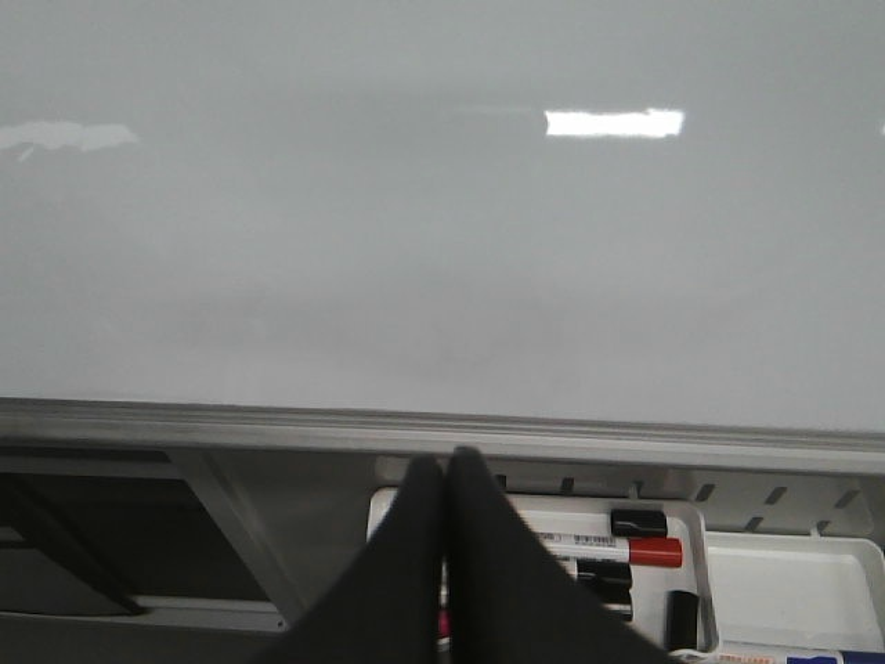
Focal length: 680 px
Operator question: is the red-capped marker near (x=629, y=549) to the gripper's left in this view? Write 1 for yes and 0 for no.
Answer:
0
Figure out if the end effector must move up or down in its own image frame to point at the marker tray near (x=773, y=581).
Answer:
down
What's the horizontal offset of the marker tray near (x=773, y=581) from the tool tip in this view, in cm? Roughly is fine.
Answer:
20 cm to the right
